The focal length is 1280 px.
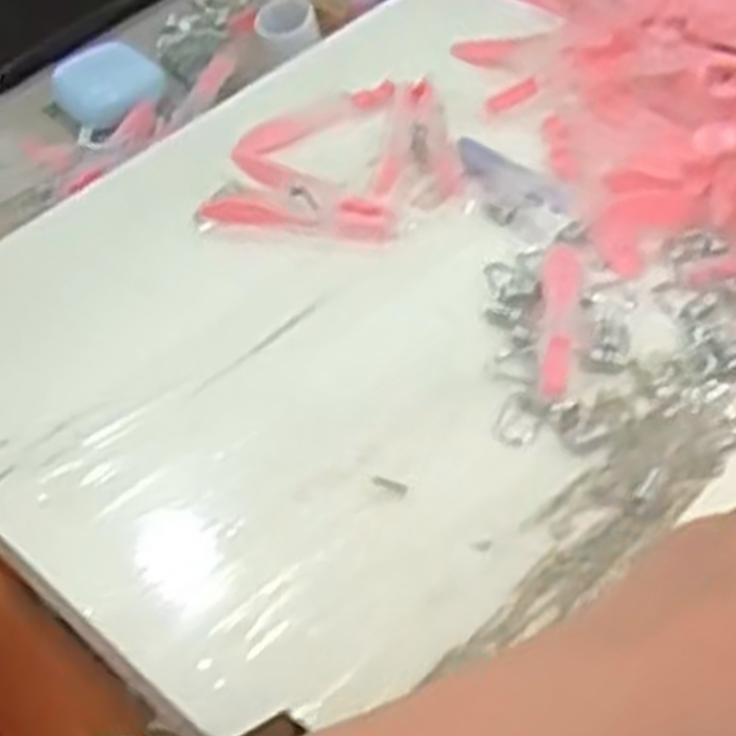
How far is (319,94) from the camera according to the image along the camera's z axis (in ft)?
1.861

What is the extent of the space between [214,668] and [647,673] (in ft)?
0.504

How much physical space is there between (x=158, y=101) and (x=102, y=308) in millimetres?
158

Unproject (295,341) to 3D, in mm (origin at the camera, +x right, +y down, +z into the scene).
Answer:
(-27, -10, 474)

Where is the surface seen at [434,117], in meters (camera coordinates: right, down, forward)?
(0.028, -0.107, 0.552)

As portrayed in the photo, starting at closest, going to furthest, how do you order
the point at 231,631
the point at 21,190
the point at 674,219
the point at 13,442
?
the point at 231,631 → the point at 13,442 → the point at 674,219 → the point at 21,190

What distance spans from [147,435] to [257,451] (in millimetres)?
41

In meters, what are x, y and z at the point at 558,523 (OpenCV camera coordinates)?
(0.061, 0.050, 0.414)

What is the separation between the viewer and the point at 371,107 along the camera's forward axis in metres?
0.560

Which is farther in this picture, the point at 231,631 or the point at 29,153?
the point at 29,153

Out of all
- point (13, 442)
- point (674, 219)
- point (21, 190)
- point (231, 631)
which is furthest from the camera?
point (21, 190)

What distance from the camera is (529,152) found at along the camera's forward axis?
535mm

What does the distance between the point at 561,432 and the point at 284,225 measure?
146mm

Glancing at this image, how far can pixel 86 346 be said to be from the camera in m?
0.477

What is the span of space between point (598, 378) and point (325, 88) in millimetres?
203

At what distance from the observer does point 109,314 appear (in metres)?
0.488

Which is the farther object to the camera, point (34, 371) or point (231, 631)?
point (34, 371)

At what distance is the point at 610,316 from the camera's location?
0.464m

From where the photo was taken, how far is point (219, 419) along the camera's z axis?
0.451 m

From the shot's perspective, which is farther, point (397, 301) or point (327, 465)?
point (397, 301)

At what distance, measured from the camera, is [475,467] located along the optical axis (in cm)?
42.9

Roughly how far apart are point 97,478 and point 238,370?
0.066m

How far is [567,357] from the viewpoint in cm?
44.8
